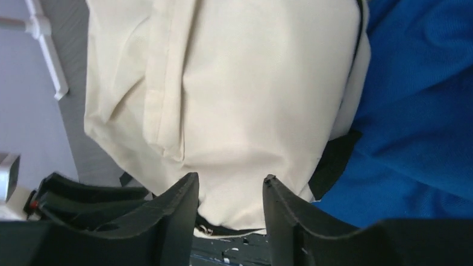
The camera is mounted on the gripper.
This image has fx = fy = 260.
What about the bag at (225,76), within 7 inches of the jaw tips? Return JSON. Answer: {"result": true}
